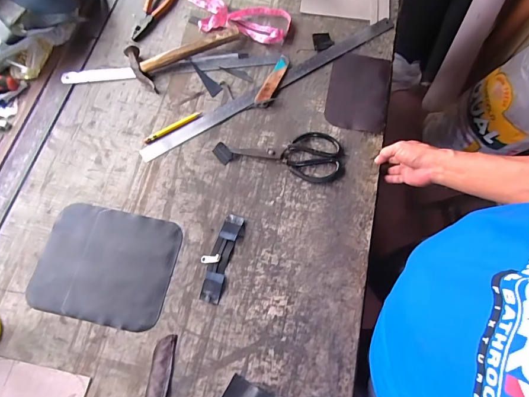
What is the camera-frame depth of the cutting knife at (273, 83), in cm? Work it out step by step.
Edge pixels: (285, 56), (256, 105)
True size across the view: about 11.9 cm
Apparent size = sqrt((285 - 256)^2 + (105 - 56)^2) = 57 px
Focal length: about 340 px
Depth = focal length * true size / apparent size = 340 * 11.9 / 57 = 71.0 cm
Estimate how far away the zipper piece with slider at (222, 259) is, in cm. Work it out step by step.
Edge pixels: (233, 214), (203, 300)
True size across the view: about 15.9 cm
Apparent size = sqrt((233 - 203)^2 + (300 - 214)^2) = 91 px
Depth = focal length * true size / apparent size = 340 * 15.9 / 91 = 59.4 cm
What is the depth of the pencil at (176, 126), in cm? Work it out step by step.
Edge pixels: (144, 142), (201, 113)
True size across the view: about 12.8 cm
Apparent size = sqrt((201 - 144)^2 + (142 - 113)^2) = 64 px
Depth = focal length * true size / apparent size = 340 * 12.8 / 64 = 68.0 cm
